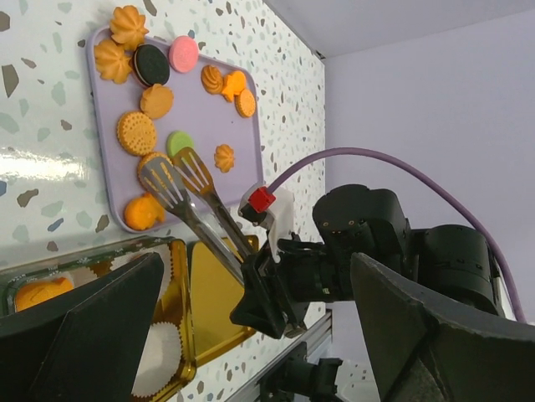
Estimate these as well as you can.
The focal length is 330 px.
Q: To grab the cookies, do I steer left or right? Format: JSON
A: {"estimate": "left"}
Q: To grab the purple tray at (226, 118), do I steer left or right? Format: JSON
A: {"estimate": "left"}
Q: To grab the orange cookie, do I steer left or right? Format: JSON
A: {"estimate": "left"}
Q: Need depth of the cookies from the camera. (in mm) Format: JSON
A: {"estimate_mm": 358}
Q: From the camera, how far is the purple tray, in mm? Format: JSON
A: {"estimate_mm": 516}
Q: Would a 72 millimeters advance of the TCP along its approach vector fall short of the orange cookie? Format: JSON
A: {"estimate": true}
